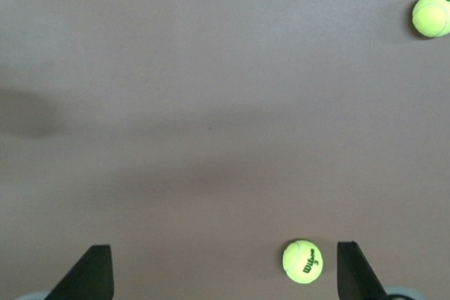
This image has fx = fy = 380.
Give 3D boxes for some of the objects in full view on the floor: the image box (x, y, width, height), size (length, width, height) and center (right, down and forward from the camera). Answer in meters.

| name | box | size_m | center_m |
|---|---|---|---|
| yellow tennis ball | [282, 240, 41, 44] | [0.062, 0.058, 0.058] | [0.132, 0.184, 0.668] |

